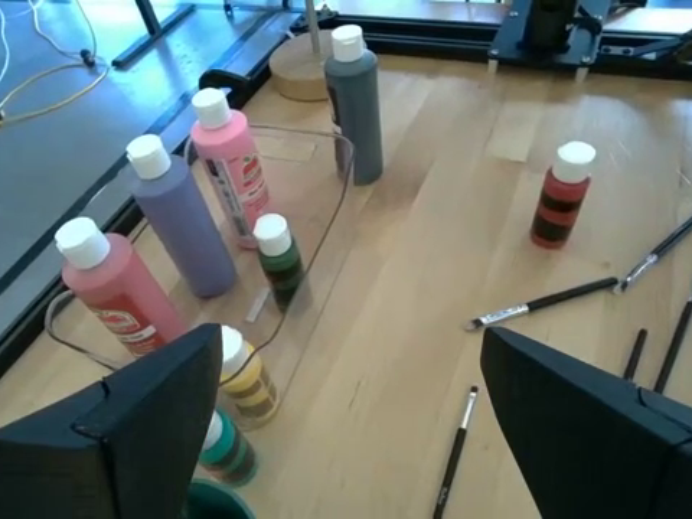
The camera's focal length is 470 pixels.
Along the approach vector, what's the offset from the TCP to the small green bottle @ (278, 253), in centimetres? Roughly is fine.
Measured along the approach axis, the fingertips are short of the small green bottle @ (278, 253) by 25 cm.

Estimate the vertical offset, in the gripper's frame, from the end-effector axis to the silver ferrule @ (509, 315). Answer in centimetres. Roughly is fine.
For the arm to point straight at the silver ferrule @ (509, 315), its up/down shift in the gripper's frame is 12 cm down.

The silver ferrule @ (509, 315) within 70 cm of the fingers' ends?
yes

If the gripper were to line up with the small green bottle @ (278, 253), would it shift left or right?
The side of the gripper that the small green bottle @ (278, 253) is on is the left.

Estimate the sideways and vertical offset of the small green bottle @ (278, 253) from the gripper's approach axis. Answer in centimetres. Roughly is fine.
The alignment correction needed for the small green bottle @ (278, 253) in gripper coordinates is 3 cm left and 6 cm down.

